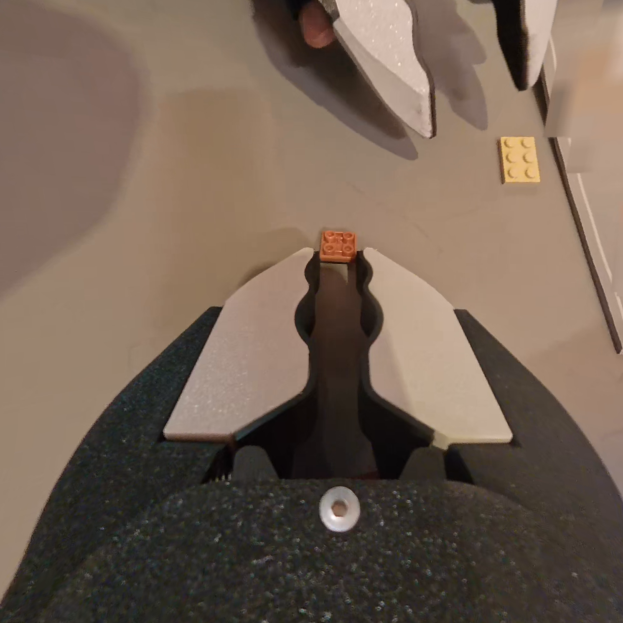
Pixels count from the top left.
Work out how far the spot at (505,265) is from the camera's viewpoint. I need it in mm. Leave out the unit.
143
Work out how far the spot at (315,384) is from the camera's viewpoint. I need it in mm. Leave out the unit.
76
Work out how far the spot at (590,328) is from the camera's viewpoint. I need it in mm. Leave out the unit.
135
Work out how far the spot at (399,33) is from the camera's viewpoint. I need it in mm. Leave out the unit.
106
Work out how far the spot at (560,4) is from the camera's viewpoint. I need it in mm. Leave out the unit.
149
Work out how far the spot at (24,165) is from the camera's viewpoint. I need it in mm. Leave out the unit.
174
